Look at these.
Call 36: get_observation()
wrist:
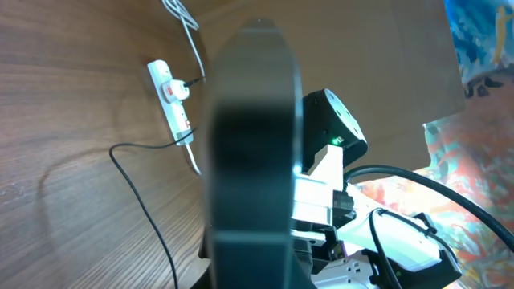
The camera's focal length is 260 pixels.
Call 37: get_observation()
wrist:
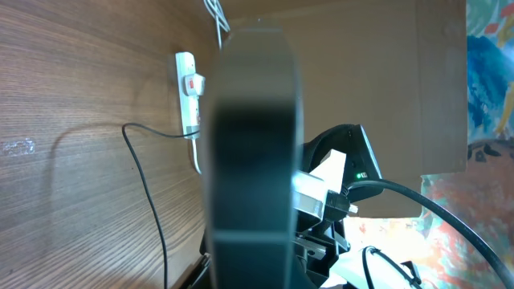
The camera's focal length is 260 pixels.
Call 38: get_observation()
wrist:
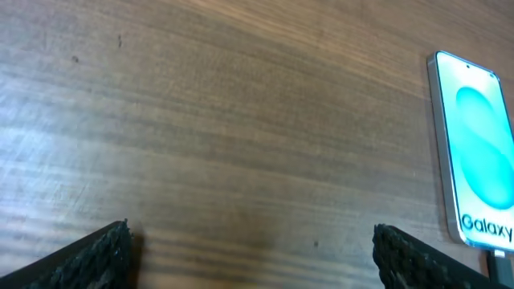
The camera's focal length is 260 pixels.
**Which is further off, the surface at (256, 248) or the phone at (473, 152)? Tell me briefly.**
I'd go with the phone at (473, 152).

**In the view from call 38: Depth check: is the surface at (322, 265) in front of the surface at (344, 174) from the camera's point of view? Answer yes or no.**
Yes

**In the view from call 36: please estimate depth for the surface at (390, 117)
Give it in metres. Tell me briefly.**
Depth: 0.914 m.

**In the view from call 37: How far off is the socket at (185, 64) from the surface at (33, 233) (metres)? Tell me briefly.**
0.424 m

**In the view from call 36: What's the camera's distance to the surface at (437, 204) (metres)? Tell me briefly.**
Somewhere near 2.358 m.

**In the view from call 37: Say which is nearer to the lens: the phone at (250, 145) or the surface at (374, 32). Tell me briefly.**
It's the phone at (250, 145).

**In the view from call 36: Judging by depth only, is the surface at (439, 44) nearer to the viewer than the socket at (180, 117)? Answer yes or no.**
No

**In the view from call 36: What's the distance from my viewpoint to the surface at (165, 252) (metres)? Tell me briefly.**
It's 0.478 m away.

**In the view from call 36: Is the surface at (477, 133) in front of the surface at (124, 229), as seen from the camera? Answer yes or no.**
No

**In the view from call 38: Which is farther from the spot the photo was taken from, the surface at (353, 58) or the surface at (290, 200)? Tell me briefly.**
The more distant is the surface at (353, 58).

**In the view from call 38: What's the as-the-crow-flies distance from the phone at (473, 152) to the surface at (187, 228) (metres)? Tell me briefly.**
Roughly 0.196 m in a straight line.

